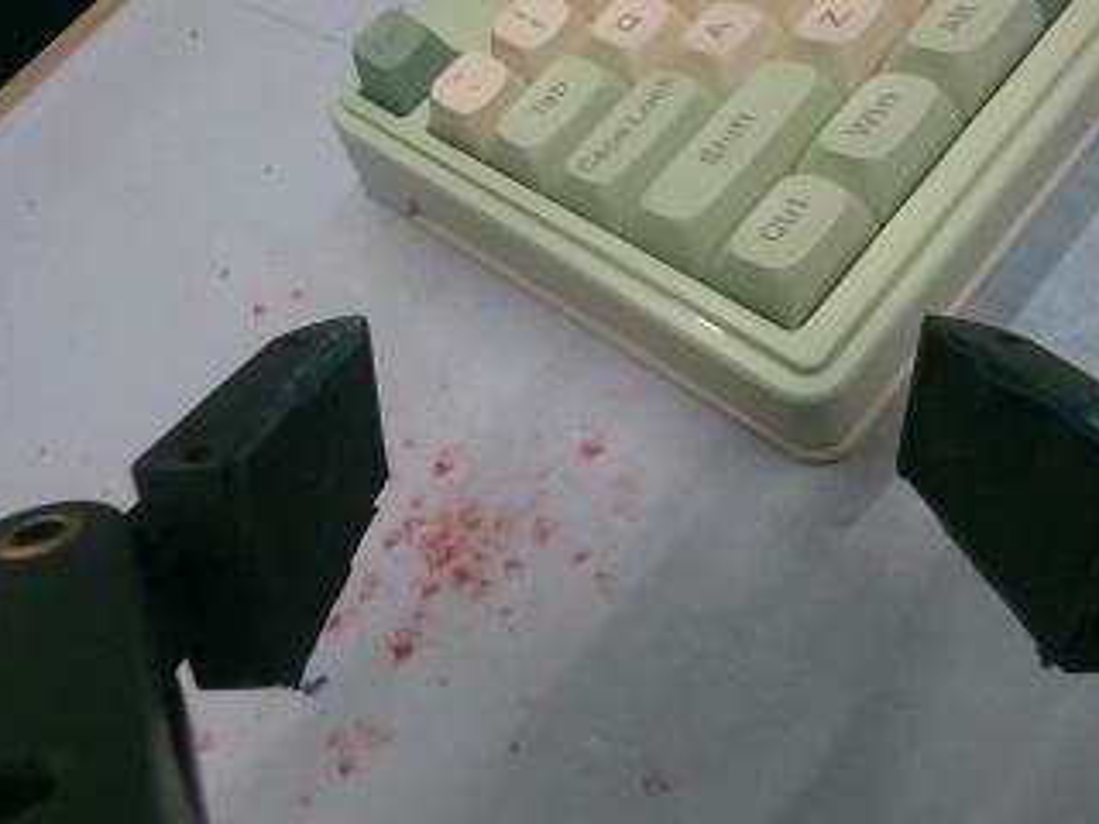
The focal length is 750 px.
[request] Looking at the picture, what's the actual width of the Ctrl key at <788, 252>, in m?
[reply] 0.022 m
